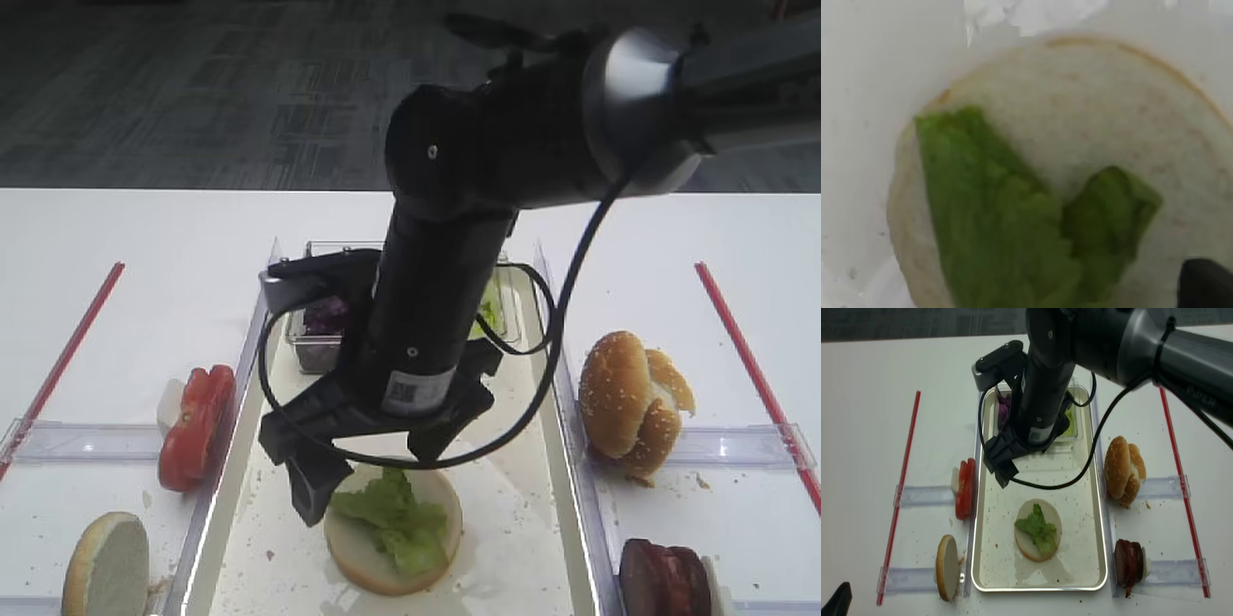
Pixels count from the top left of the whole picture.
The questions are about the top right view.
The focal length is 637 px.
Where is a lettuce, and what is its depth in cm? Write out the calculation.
Pixel: (1016, 271)
Endpoints: (945, 276), (1137, 251)
Span in the image = sqrt((1137 - 945)^2 + (276 - 251)^2) = 194 px
True span ≈ 4.4 cm
Depth = focal length * true span / span in the image = 637 * 4.4 / 194 = 14.4 cm
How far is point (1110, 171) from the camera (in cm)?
15.0
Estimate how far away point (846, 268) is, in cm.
20.1
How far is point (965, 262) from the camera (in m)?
0.14
